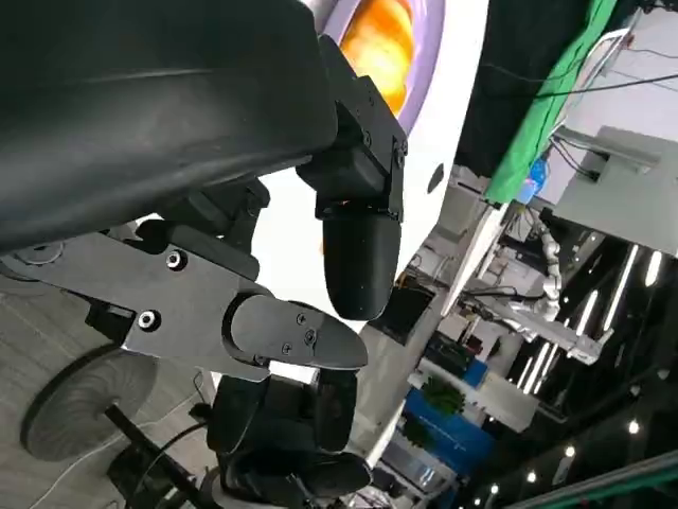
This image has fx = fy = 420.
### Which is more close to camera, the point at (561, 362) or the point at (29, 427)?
the point at (29, 427)

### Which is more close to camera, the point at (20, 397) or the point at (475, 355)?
the point at (20, 397)

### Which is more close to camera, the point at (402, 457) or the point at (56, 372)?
the point at (56, 372)

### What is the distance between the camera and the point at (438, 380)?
16.9 ft

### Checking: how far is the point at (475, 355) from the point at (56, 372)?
15.5 ft

